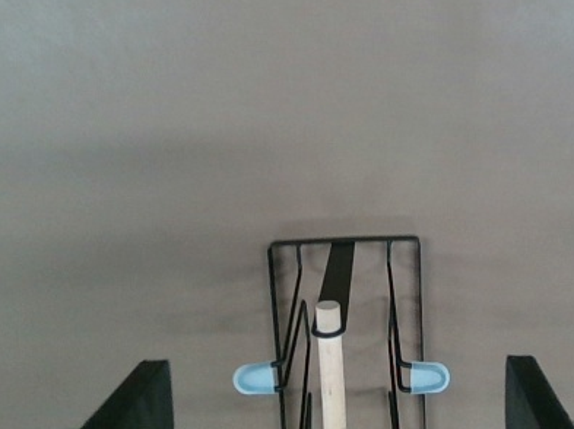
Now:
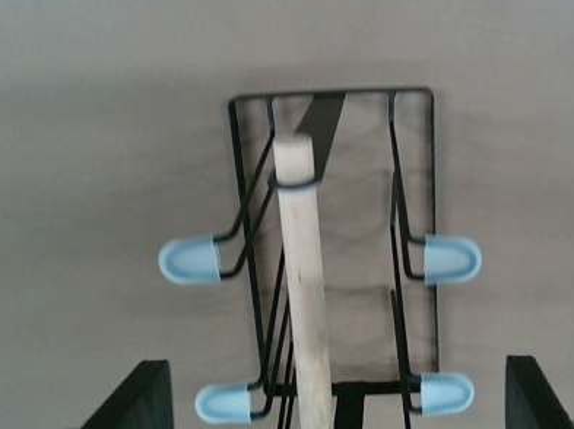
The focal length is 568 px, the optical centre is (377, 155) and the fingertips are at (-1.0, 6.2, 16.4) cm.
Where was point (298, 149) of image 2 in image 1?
[330, 310]
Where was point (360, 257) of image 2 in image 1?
[364, 364]
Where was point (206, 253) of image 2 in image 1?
[266, 373]
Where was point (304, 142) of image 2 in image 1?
[334, 306]
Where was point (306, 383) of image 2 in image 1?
out of view
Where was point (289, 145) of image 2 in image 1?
[325, 308]
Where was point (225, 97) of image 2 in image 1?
[264, 242]
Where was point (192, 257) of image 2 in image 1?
[256, 376]
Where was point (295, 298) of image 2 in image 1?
[327, 406]
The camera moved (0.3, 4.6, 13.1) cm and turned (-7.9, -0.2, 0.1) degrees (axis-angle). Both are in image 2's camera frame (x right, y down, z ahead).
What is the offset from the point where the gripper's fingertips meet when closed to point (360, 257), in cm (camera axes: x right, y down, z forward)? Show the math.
Same point in image 1: (364, 364)
Lens distortion: small, but there's too little parallax to triangulate reliably
Depth by eye: about 40.1 cm
Right of the camera = (x - centre x) * depth / focal length = (360 - 377) * 40.1 / 568 = -1.2 cm
Down from the camera = (y - centre y) * depth / focal length = (257 - 155) * 40.1 / 568 = 7.2 cm
From the fingertips = (right, down, depth) - fingertips = (-1.2, 7.2, 40.1) - (-1.0, 6.2, 16.4) = (-0.2, 1.0, 23.7) cm
Between the fingers? no
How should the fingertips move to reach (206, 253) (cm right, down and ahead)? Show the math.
Same point in image 1: (266, 373)
Lens distortion: small
Corrected for the turn = (266, 373) rotated by (7.9, 0.2, -0.1) degrees = (273, 287)
Parallax in x = 273 - 206 = 67 px
Pixels from centre = 273 - 377 = -104 px
Depth = (focal length * move right - pixels from centre * move ahead) / parallax = (568 * 0.3 - (-104) * 13.1) / 67 = (170.4 - (-1362.4)) / 67 = 1532.8 / 67 = 22.9 cm
Right of the camera = (x - centre x) * depth / focal length = (206 - 377) * 22.9 / 568 = -6.9 cm
Down from the camera = (y - centre y) * depth / focal length = (253 - 155) * 22.9 / 568 = 4.0 cm
From the fingertips = (right, down, depth) - fingertips = (-6.9, 4.0, 22.9) - (-1.0, 6.2, 16.4) = (-5.9, -2.2, 6.5) cm
Between the fingers? no
